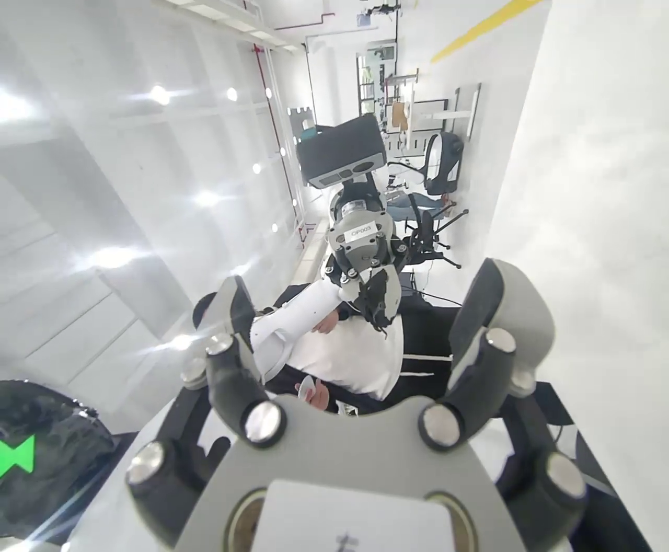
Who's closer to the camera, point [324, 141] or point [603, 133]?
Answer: Between point [324, 141] and point [603, 133], the one closer to the camera is point [324, 141].
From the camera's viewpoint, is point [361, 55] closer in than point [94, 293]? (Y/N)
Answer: N.
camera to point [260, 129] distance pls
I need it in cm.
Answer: The estimated depth of point [260, 129] from the camera is 580 cm.
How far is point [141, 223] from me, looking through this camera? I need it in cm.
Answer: In camera coordinates, point [141, 223] has a depth of 357 cm.
